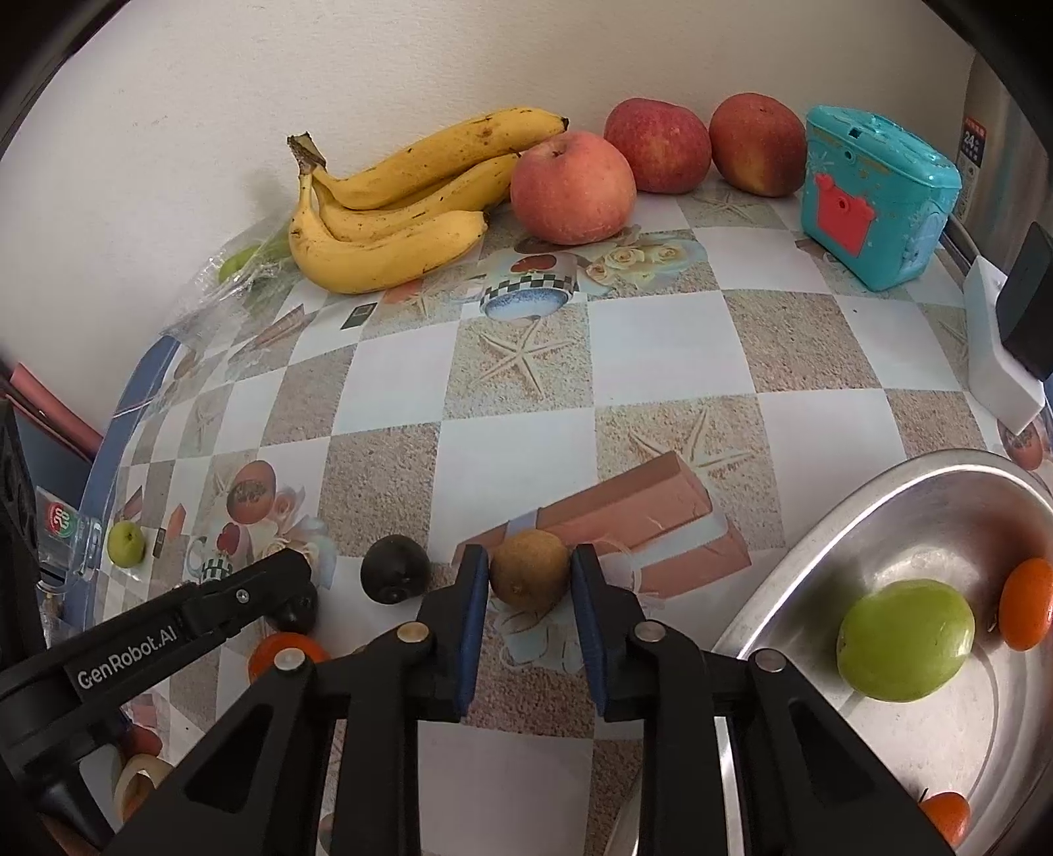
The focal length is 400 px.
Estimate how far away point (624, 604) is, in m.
0.09
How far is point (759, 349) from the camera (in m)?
0.15
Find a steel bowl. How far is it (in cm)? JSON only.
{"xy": [856, 527], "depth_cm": 8.3}
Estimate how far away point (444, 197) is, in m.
0.22
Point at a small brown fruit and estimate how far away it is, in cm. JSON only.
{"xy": [530, 569], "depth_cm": 11.6}
